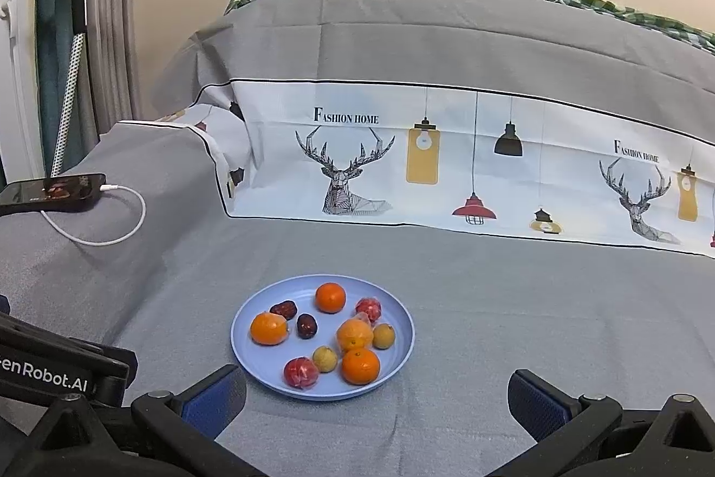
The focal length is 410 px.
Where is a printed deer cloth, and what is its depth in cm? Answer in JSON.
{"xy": [467, 160], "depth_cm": 74.8}
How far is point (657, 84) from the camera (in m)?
0.646
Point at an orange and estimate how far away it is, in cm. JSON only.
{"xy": [361, 367], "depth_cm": 38.6}
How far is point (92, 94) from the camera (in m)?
0.769
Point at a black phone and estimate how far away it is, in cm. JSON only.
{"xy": [66, 194], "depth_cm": 36.0}
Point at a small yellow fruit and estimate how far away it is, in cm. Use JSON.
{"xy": [382, 338], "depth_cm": 43.2}
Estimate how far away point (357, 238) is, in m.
0.650
